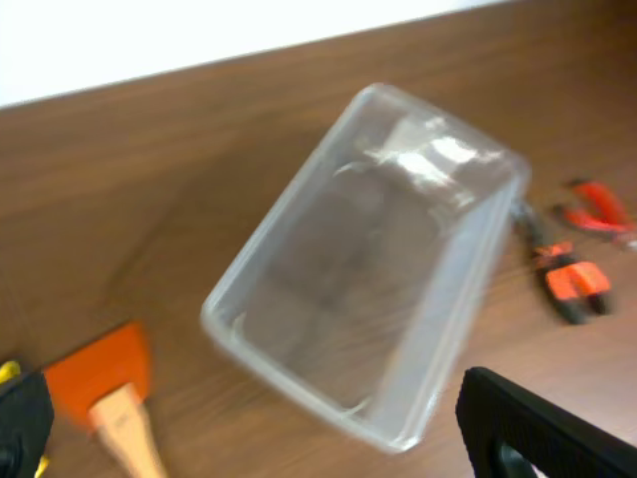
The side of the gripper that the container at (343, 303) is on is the right.
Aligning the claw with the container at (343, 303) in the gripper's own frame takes 8.8 cm right and 18.4 cm down.
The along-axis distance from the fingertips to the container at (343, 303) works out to 30.5 cm.
